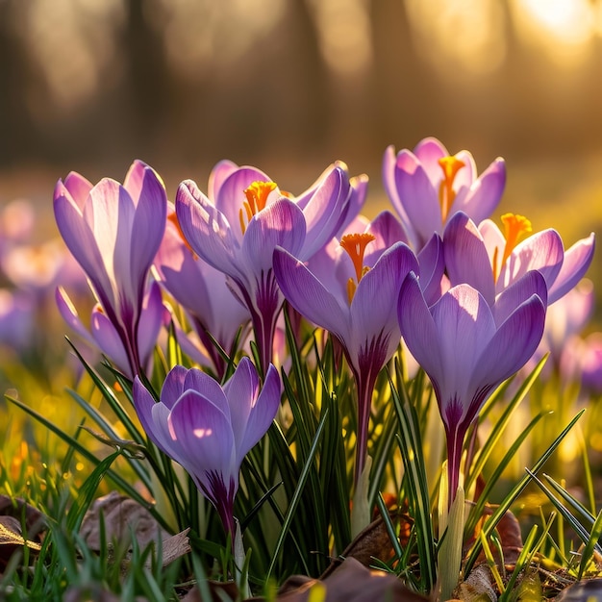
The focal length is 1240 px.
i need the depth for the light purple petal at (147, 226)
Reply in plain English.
Along the camera's viewing axis, the light purple petal at (147, 226) is 0.377 meters out.
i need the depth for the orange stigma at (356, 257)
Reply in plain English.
Along the camera's viewing axis, the orange stigma at (356, 257) is 0.360 meters out.
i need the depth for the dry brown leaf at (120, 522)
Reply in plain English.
Along the camera's viewing axis, the dry brown leaf at (120, 522) is 0.442 meters out.
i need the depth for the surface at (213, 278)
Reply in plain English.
Along the camera's viewing axis, the surface at (213, 278) is 0.402 meters out.
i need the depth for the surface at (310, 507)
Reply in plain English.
Along the camera's viewing axis, the surface at (310, 507) is 0.384 meters out.
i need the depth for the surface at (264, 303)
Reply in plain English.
Along the camera's viewing axis, the surface at (264, 303) is 0.371 meters out.
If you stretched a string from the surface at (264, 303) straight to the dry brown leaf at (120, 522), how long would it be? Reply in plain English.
Measured point to point, the surface at (264, 303) and the dry brown leaf at (120, 522) are 0.118 meters apart.
